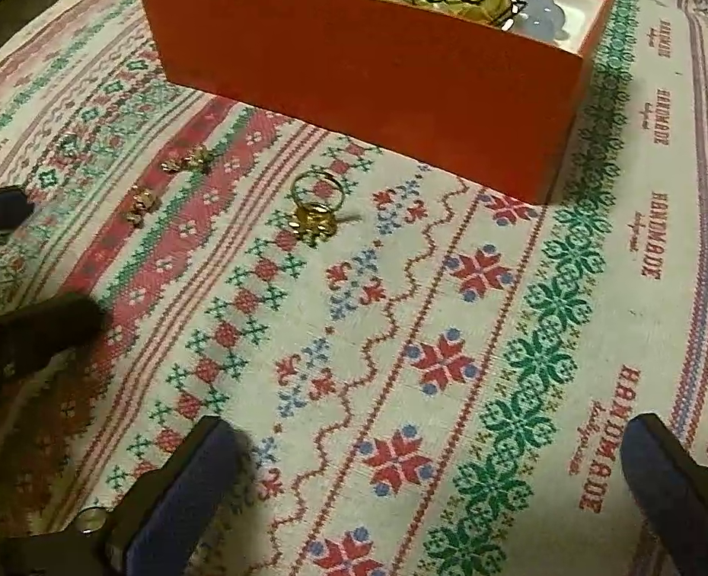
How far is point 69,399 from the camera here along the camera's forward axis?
12.2cm

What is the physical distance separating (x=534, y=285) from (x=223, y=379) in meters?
0.089

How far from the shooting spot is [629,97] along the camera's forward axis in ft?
0.542

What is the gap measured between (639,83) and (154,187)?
0.209m

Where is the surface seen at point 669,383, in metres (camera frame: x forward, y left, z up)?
(0.102, -0.082, -0.026)

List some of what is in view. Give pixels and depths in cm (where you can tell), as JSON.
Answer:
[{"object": "patterned cloth", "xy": [657, 360], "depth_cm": 10.6}, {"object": "gold ring", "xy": [317, 206]}, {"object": "red box", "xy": [383, 54], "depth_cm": 12.6}]

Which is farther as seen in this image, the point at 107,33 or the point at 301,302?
the point at 107,33

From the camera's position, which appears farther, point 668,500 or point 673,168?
point 673,168

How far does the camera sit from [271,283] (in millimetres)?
135

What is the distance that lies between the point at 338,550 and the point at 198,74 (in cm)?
18.5

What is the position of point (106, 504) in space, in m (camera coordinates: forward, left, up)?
(0.103, 0.068, -0.056)

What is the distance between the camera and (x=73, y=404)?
121 mm

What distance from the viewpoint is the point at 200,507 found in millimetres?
89

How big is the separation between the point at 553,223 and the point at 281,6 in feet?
0.365

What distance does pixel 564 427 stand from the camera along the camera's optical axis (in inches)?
4.06

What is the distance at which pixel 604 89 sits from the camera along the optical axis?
17.0 cm

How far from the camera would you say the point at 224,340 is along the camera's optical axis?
0.127 meters

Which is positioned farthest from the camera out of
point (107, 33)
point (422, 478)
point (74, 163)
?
point (107, 33)
